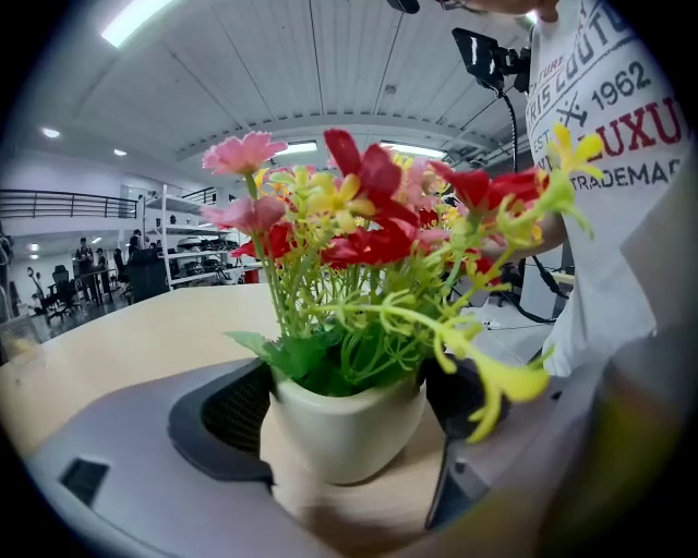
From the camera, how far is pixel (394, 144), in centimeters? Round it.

211

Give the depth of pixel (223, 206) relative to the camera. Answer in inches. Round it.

128

